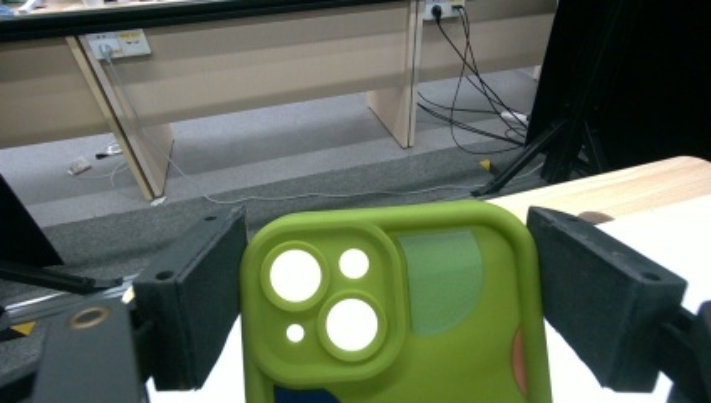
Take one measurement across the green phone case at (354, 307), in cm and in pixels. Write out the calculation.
Actual size ≈ 7.3 cm
Edges: (242, 312), (538, 300)
Apparent size = √((538 − 242)² + (312 − 300)²) = 296 px
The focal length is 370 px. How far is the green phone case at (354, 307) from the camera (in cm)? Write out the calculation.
Distance = focal length × actual size / apparent size = 370 × 7.3 / 296 = 9.1 cm
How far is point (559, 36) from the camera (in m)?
1.155
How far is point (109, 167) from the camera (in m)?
1.824
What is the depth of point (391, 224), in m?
0.090
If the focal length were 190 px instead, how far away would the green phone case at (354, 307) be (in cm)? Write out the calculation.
Distance = focal length × actual size / apparent size = 190 × 7.3 / 296 = 4.7 cm
